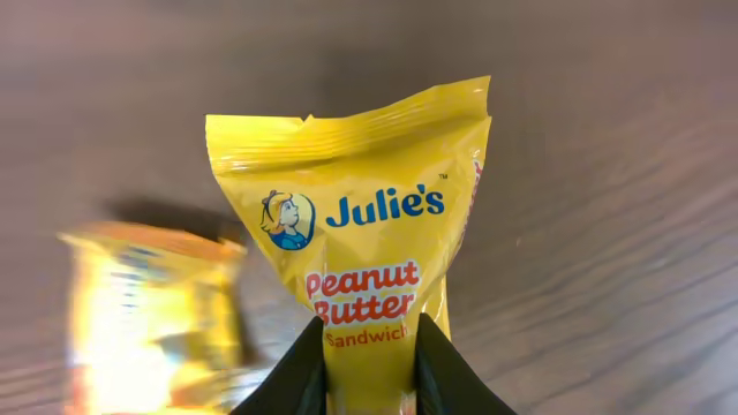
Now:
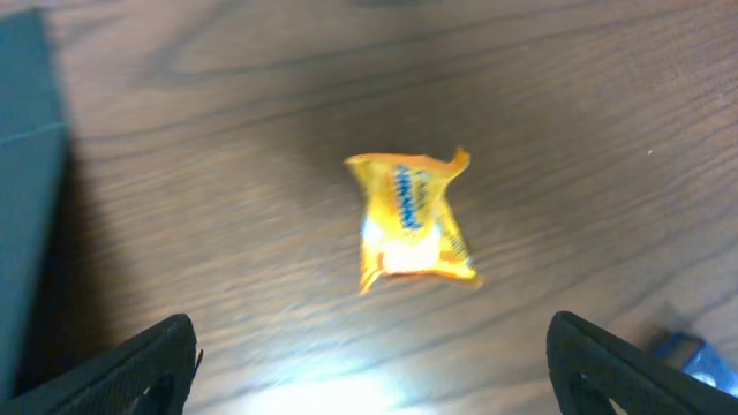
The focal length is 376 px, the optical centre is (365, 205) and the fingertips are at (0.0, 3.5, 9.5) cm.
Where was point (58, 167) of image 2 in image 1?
out of view
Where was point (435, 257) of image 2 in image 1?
[161, 400]
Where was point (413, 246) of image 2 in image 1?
[132, 381]
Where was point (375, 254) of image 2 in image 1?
[84, 385]
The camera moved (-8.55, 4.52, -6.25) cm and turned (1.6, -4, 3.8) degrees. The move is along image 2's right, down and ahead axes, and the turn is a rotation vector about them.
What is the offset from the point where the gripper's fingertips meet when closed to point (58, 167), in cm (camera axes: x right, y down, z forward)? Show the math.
In image 1: out of view, so can't triangulate
Estimated depth ~ 20.6 cm
Right of the camera ~ -17.1 cm
Down from the camera ~ -2.1 cm
Offset = (right, down, depth) - fingertips = (-17.1, -2.1, 20.6) - (0.0, 3.5, 9.5) = (-17.1, -5.6, 11.1) cm
Is that point where the fingertips would close? no
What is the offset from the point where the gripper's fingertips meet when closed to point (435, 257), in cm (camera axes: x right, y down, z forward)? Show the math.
In image 1: (161, 400)
Lens distortion: small
Corrected for the turn = (161, 400) rotated by (-1.6, 4, -3.8) degrees = (204, 419)
Parallax in x = 204 - 435 = -231 px
Pixels from centre = 204 - 365 = -161 px
Depth = (focal length * move right - pixels from centre * move ahead) / parallax = (376 * (-8.55) - (-161) * (-6.25)) / (-231) = (-3214.8 - 1006.25) / (-231) = -4221.05 / (-231) = 18.3 cm
Right of the camera = (x - centre x) * depth / focal length = (435 - 365) * 18.3 / 376 = 3.4 cm
Down from the camera = (y - centre y) * depth / focal length = (257 - 205) * 18.3 / 376 = 2.5 cm
Offset = (right, down, depth) - fingertips = (3.4, 2.5, 18.3) - (0.0, 3.5, 9.5) = (3.4, -1.0, 8.8) cm
Is that point where the fingertips would close? no
